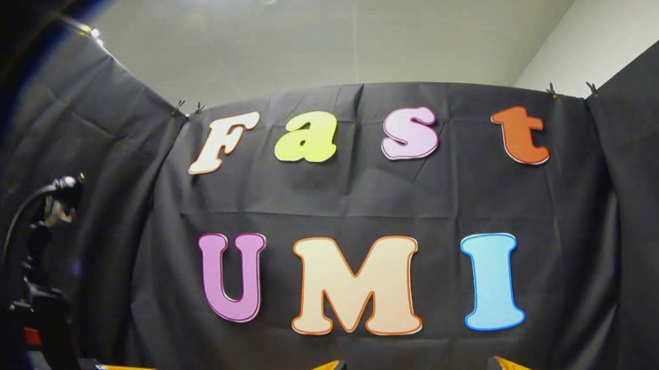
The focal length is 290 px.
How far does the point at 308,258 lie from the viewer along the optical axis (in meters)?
0.831

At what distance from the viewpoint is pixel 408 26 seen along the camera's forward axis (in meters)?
1.952

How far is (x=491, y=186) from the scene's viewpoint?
80.6cm

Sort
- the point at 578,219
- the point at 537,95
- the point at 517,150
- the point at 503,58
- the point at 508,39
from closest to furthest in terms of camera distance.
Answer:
the point at 578,219 < the point at 517,150 < the point at 537,95 < the point at 508,39 < the point at 503,58

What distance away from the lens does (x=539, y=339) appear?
1.708 feet

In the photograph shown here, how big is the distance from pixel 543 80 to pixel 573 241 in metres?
1.815

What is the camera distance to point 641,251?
44.9 cm

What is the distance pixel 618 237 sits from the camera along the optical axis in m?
0.572

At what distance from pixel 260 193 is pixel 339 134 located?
371 mm

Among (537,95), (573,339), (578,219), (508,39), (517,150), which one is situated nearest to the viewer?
(573,339)

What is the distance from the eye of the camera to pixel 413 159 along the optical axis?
0.929 metres

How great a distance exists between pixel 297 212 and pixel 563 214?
0.881 metres

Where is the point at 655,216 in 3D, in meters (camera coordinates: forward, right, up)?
(0.422, 0.960, -0.038)

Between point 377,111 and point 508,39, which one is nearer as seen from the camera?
point 377,111

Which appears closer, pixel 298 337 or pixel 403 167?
pixel 298 337

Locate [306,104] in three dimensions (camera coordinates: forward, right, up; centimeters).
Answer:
(118.9, -11.7, 39.6)

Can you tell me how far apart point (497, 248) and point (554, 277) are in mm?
217

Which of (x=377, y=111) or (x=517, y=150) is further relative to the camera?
(x=377, y=111)

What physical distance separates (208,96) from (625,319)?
12.849ft

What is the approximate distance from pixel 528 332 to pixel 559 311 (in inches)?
5.12

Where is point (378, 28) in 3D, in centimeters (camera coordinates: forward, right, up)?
(203.3, 26.4, 150.7)

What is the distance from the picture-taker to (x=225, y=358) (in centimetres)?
76.0

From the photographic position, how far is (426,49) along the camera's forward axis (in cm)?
217.4
